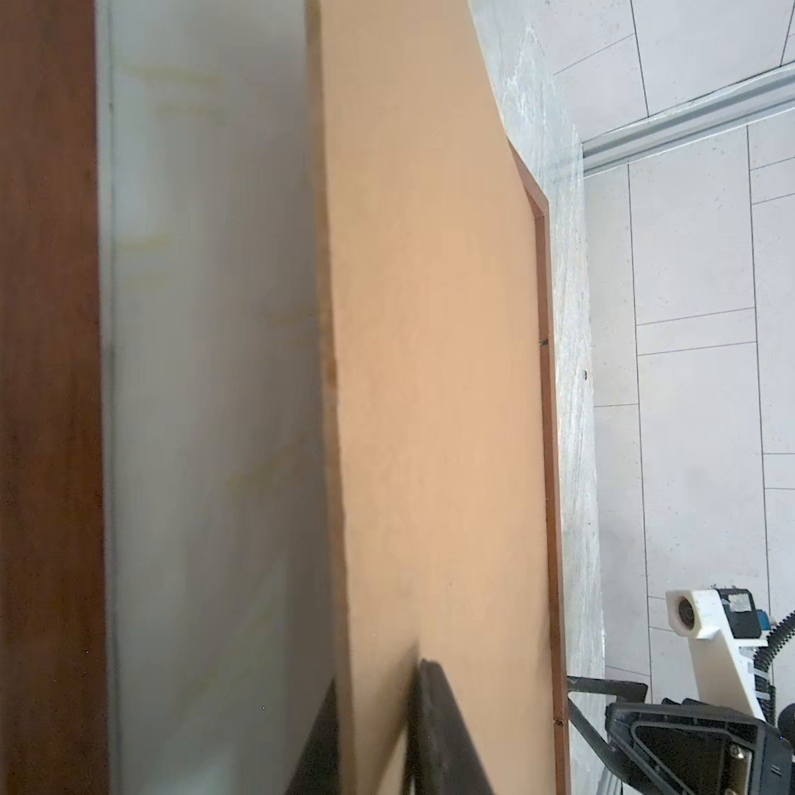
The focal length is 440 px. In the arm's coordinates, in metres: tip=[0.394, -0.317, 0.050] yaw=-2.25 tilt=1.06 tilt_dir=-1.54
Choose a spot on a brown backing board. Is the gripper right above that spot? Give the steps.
Brown backing board: pixel (39, 641)
Spot straight below the gripper: (254, 637)
Offset right in the image ≈ -0.051 m
Offset up in the image ≈ 0.014 m
Image right, in the arm's axes = (cos(yaw), sin(yaw)) = (cos(-2.25), sin(-2.25)) = (-0.628, -0.778)
Image up, in the arm's axes = (-sin(yaw), cos(yaw)) = (0.778, -0.628)
Move = offset right × image right + offset up × image up = -0.051 × (-0.628, -0.778) + 0.014 × (0.778, -0.628) = (0.043, 0.031) m
New position = tip + move = (0.394, -0.317) + (0.043, 0.031) = (0.437, -0.286) m
Length of the move = √(0.043² + 0.031²) = 0.053 m
Lined up (within 0.02 m)? 0.053 ≥ 0.02, so no
